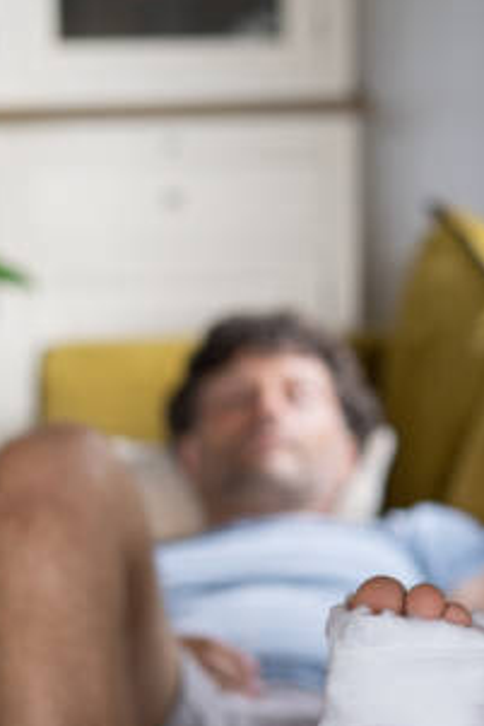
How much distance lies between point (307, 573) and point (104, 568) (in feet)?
1.55

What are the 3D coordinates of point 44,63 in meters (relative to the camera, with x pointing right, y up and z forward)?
(-0.37, 0.56, 3.13)

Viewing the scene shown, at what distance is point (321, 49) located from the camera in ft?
10.4

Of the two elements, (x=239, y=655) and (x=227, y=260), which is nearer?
(x=239, y=655)

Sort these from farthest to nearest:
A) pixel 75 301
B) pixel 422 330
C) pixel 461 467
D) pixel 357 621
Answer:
pixel 75 301 → pixel 422 330 → pixel 461 467 → pixel 357 621

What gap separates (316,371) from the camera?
2086 millimetres

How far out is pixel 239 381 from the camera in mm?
2059

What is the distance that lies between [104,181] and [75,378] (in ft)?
2.12

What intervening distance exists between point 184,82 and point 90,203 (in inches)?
11.5

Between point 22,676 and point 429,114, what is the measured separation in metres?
2.23

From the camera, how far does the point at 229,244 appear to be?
124 inches

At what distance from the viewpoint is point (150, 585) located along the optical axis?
1350 millimetres

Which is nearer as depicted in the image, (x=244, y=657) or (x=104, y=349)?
(x=244, y=657)

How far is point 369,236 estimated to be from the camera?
358 centimetres

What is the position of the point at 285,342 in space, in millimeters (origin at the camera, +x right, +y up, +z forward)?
(55, 26, 2137)

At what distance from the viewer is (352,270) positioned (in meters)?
3.18

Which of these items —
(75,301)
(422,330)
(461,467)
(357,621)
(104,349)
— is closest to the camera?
(357,621)

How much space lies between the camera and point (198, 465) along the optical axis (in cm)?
208

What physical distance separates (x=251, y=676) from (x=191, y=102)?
1.79m

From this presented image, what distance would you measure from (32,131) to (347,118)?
23.0 inches

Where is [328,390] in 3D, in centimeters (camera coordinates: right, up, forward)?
(11, -3, 208)

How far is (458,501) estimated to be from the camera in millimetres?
1865

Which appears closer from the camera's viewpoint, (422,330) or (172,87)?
(422,330)
